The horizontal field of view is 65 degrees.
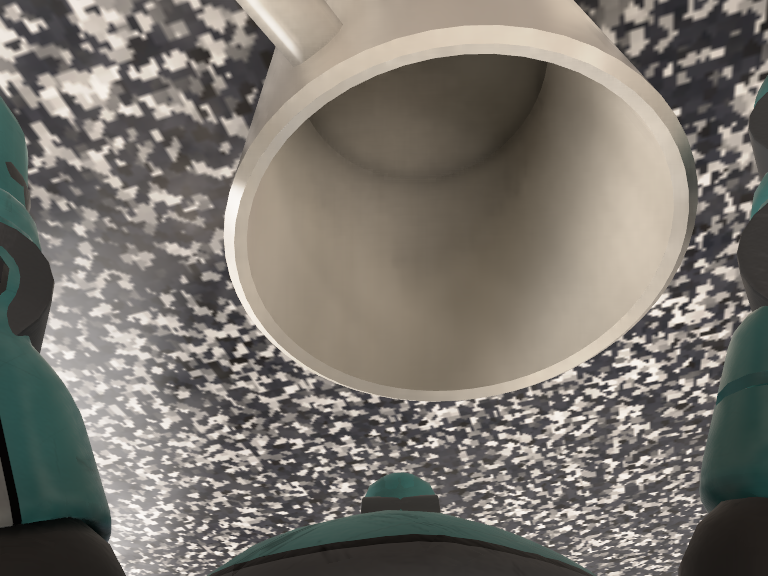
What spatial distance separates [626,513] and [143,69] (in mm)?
364

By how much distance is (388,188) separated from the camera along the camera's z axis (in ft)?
0.65

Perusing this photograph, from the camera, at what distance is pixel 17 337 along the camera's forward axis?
2.69 inches

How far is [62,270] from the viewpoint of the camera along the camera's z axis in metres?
0.23

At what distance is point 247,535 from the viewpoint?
38.2 cm

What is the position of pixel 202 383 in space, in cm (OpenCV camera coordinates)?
(-8.4, 4.4, 28.0)

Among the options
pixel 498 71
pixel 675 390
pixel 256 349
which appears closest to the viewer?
pixel 498 71

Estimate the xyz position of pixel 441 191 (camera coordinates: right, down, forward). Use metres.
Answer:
(0.019, -0.031, 0.196)

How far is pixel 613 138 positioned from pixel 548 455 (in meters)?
0.24

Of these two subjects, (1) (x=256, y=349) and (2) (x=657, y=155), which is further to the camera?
(1) (x=256, y=349)

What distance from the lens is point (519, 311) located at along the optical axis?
0.15 m

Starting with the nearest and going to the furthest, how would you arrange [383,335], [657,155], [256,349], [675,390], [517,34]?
[517,34] < [657,155] < [383,335] < [256,349] < [675,390]

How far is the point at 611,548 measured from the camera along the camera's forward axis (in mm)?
413

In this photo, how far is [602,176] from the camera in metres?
0.14

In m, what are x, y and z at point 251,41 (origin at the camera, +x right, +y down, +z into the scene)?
(-0.039, -0.072, 0.176)

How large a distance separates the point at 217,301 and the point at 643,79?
0.19 meters

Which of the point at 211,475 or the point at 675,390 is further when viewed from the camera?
the point at 211,475

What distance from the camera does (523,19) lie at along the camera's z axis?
0.09 metres

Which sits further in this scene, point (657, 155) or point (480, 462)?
point (480, 462)

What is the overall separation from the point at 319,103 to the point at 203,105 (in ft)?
0.37

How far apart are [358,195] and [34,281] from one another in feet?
0.40

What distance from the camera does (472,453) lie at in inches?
12.91

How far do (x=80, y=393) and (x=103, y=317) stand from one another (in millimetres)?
56
